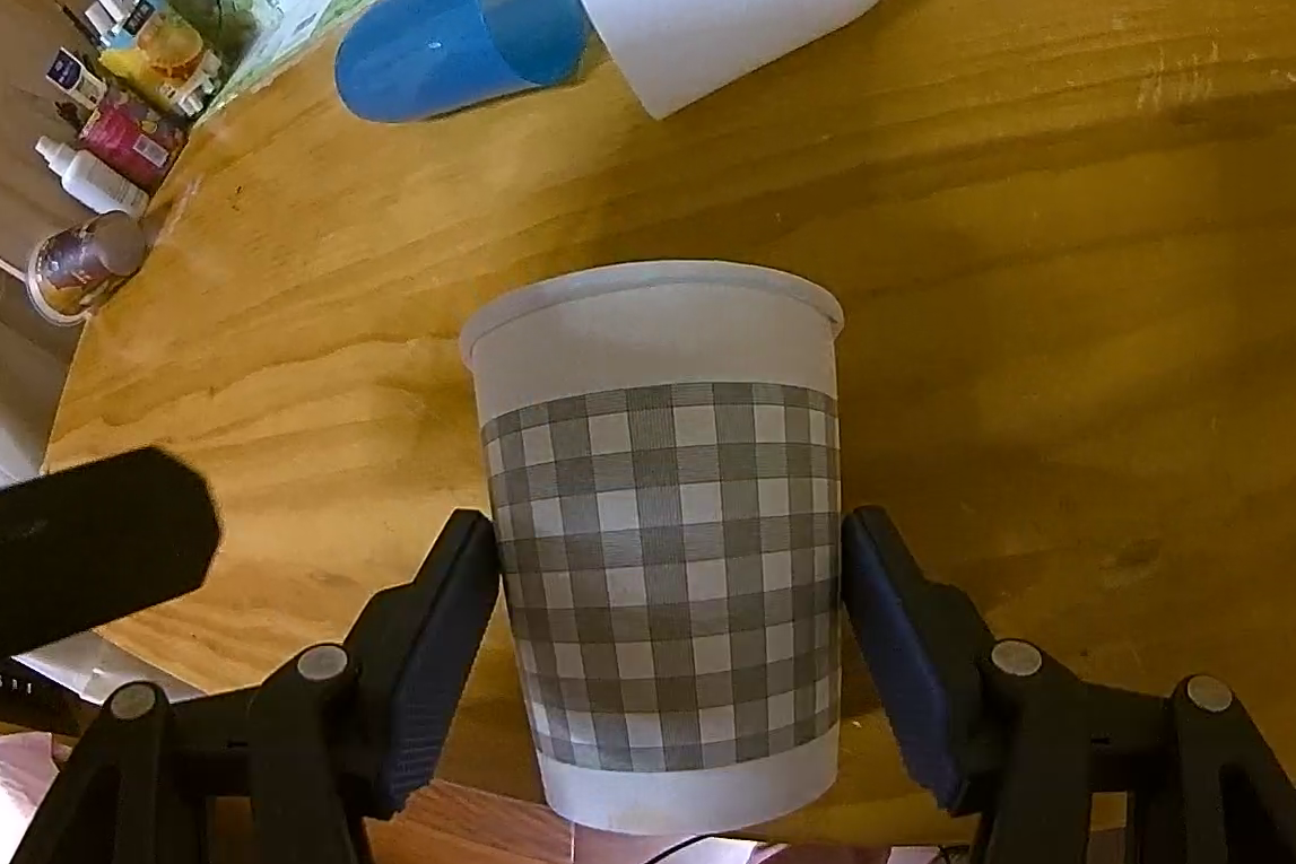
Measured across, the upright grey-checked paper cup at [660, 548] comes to 5 centimeters.
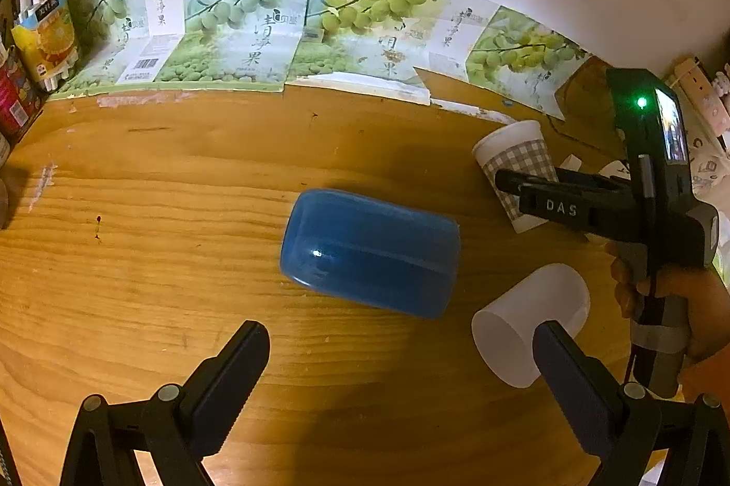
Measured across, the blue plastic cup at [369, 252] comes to 6 centimeters.
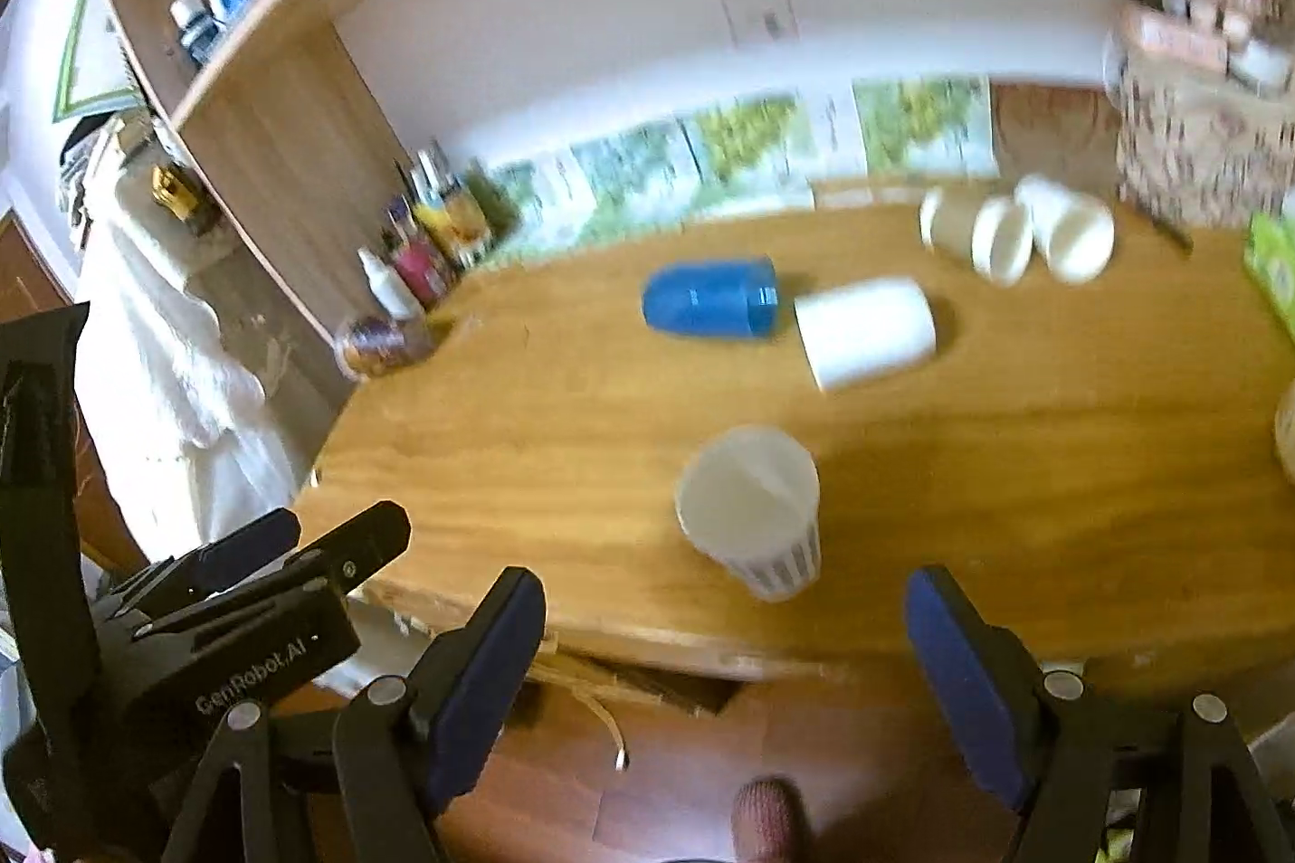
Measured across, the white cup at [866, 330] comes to 7 centimeters.
